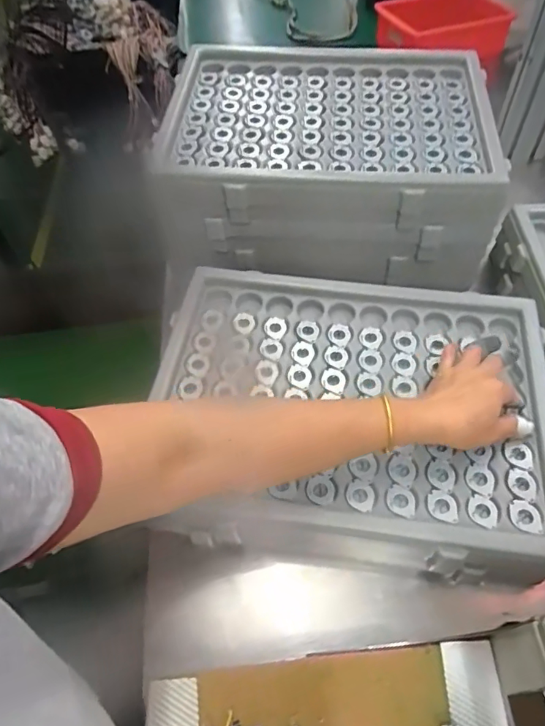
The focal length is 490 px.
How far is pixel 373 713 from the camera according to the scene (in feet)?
1.17

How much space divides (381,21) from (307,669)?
1294mm

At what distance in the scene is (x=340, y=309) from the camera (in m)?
0.56

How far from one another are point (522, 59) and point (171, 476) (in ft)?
2.58

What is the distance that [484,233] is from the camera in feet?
1.83

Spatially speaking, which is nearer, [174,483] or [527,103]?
[174,483]

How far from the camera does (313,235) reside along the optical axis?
598mm

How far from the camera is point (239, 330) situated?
55.4 centimetres

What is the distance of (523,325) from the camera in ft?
1.74

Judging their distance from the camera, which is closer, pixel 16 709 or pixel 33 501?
pixel 16 709

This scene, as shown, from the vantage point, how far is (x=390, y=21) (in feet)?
3.73

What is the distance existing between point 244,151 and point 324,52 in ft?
0.80

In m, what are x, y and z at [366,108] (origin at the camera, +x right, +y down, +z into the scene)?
(0.122, -0.327, 0.627)

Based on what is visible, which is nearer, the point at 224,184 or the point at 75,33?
the point at 224,184

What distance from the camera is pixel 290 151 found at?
1.902 ft

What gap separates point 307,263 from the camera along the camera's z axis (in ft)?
2.11

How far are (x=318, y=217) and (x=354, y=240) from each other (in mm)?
57

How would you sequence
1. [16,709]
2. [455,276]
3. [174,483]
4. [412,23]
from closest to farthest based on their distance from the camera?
[16,709], [174,483], [455,276], [412,23]

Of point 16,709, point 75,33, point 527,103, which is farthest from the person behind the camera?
point 75,33

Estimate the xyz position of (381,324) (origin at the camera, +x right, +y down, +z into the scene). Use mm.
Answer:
(124, -43, 545)

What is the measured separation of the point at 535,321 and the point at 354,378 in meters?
0.22

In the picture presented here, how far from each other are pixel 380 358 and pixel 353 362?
0.03 m

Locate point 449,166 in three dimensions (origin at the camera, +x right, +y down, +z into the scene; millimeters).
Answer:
(201, -222, 547)
